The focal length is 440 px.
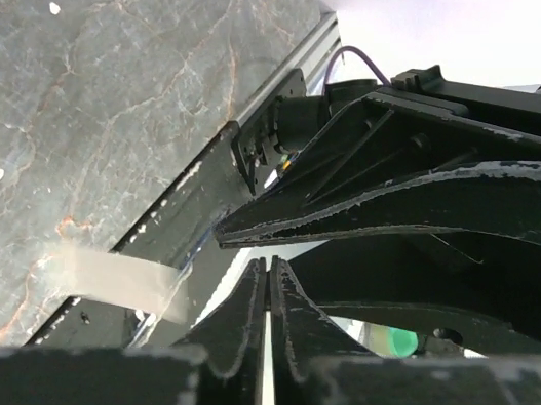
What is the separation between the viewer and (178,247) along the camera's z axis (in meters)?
0.381

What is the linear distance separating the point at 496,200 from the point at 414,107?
50mm

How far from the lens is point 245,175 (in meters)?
0.474

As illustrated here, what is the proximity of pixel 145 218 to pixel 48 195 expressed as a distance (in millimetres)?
88

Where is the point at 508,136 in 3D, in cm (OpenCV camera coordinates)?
(6.2, -1.7, 11.4)

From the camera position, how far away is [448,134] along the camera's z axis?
0.441 feet

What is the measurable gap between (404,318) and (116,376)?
132mm

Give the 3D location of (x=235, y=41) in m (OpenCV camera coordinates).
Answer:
(-0.036, -0.166, 0.457)

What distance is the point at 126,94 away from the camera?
1.063ft

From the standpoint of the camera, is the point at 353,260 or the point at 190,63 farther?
the point at 190,63

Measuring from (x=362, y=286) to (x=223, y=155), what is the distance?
0.984ft

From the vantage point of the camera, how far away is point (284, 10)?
56.1cm

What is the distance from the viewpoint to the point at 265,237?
152mm

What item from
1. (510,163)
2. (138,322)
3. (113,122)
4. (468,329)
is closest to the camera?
(510,163)

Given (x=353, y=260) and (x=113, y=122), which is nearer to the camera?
(x=353, y=260)

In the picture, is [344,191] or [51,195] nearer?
[344,191]

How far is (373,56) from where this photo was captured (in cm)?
75.2

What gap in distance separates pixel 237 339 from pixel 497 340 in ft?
0.300

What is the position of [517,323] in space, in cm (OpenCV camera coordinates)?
(7.3, 3.6, 12.9)

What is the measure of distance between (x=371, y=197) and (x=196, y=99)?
299 mm

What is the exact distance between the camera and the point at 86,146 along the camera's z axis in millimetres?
293

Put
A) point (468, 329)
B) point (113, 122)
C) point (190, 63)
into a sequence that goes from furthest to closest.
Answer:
point (190, 63) > point (113, 122) > point (468, 329)

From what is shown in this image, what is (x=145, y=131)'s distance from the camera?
0.343 meters
